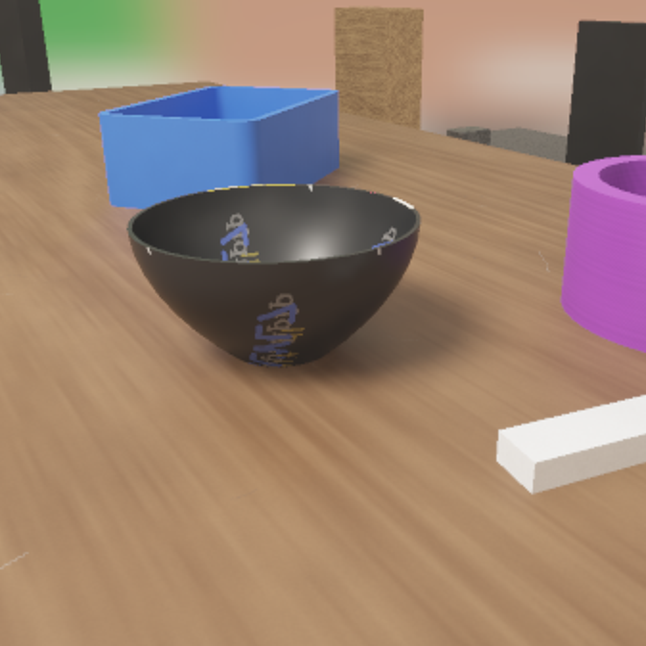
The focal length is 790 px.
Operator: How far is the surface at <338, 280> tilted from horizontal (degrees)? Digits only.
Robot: 76
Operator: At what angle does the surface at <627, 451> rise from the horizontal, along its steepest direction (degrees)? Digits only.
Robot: 90
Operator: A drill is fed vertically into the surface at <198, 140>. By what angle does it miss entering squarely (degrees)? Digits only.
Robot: 90
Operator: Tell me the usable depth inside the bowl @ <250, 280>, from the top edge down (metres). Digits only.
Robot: 0.041
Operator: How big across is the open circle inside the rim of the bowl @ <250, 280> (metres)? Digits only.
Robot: 0.087
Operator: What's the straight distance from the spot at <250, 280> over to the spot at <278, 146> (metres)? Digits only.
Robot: 0.230
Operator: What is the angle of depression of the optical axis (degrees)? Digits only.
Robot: 23
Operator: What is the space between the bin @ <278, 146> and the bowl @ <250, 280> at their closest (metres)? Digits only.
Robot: 0.116
